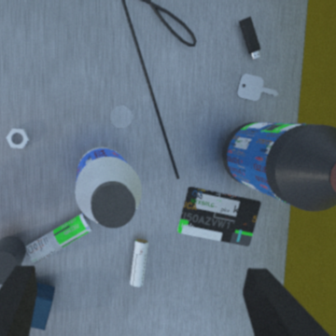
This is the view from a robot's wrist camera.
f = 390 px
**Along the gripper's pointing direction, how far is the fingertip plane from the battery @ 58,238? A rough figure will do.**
22 centimeters

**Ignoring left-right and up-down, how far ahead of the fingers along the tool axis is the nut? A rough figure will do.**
26 centimeters

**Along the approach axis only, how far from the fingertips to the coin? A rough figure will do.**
28 centimeters

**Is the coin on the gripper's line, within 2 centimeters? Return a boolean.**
false

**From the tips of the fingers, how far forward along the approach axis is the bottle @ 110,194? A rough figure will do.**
11 centimeters

